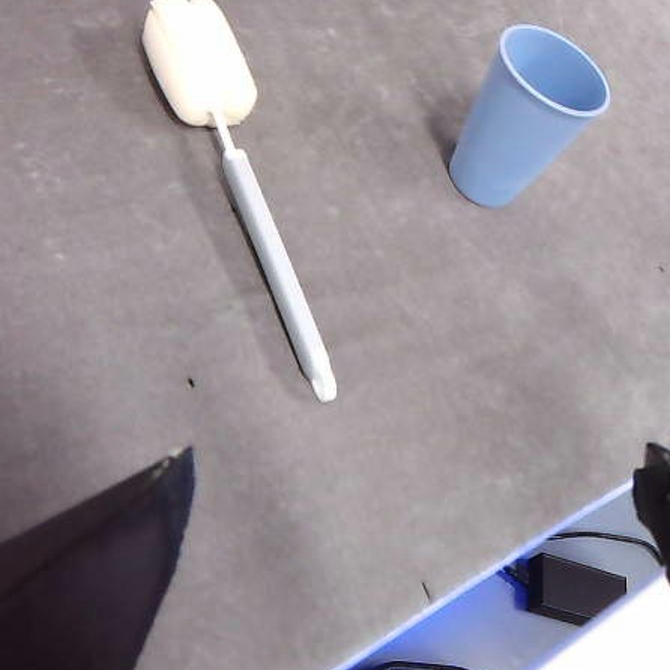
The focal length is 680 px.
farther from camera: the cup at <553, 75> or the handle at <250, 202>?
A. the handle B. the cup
B. the cup
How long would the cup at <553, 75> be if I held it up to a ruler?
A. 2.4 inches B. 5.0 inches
B. 5.0 inches
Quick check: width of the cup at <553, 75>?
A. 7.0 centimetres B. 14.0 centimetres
A. 7.0 centimetres
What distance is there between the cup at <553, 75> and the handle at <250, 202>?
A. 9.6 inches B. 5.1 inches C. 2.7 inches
A. 9.6 inches
